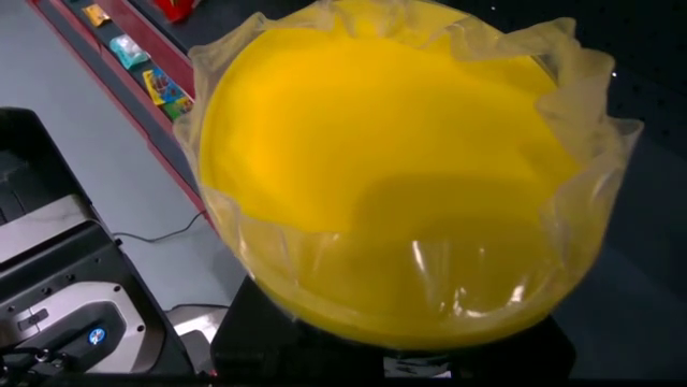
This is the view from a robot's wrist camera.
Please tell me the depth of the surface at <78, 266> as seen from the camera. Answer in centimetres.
44.1
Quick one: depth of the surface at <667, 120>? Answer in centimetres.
35.2
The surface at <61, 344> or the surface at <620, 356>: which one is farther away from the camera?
surface at <61, 344>
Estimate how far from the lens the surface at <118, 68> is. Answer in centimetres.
98.9
